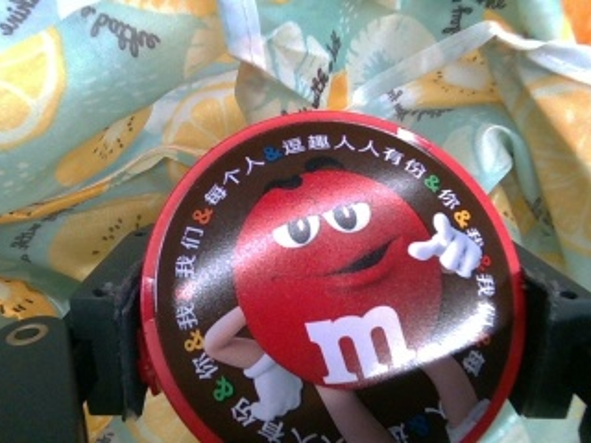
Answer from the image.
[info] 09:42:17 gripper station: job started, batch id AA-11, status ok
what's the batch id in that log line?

AA-11

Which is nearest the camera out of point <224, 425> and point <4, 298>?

Point <224, 425>.

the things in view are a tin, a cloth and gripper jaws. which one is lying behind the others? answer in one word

cloth

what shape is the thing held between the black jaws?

round, like a disc

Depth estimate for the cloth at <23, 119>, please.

About 3.1 inches.

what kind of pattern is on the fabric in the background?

fruit slices and dark cursive writing

